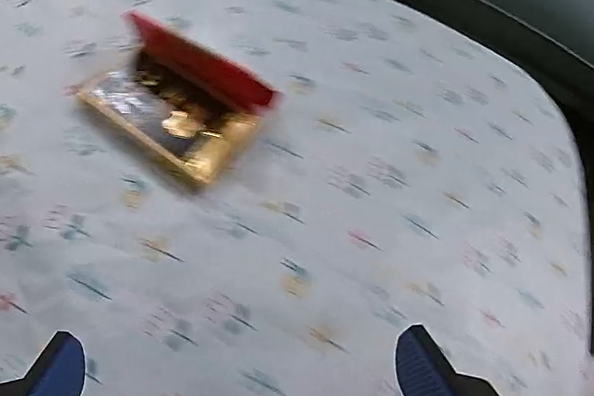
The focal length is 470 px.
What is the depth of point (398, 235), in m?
0.270
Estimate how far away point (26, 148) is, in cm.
25.4
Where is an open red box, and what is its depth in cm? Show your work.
Location: (186, 104)
Edges: (144, 150), (208, 50)
Size in the image = sqrt((208 - 144)^2 + (150 - 50)^2) = 119 px
True size: about 6.6 cm
Distance from the camera = focal length * true size / size in the image = 470 * 6.6 / 119 = 26.1 cm
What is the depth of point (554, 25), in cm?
65.4
